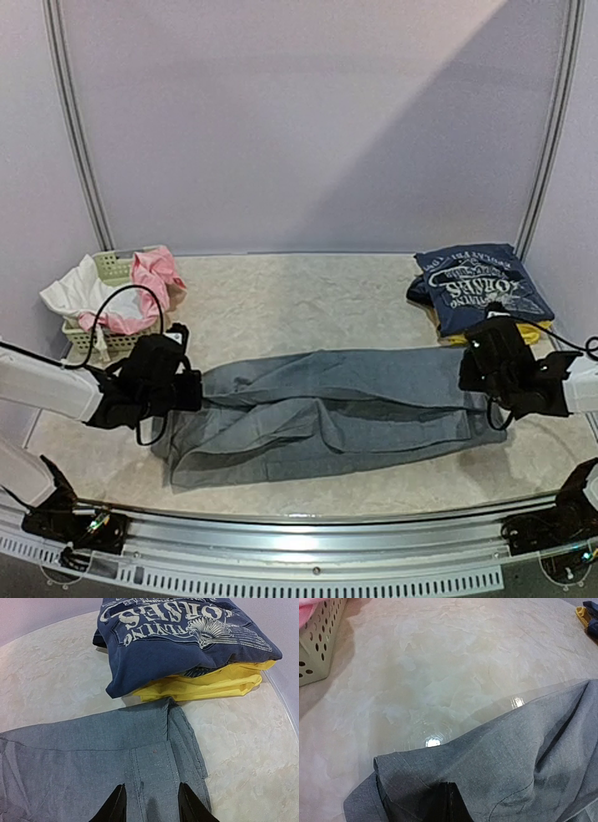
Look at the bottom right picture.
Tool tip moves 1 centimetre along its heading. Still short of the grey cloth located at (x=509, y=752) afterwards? yes
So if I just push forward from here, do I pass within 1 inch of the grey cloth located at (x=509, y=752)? no
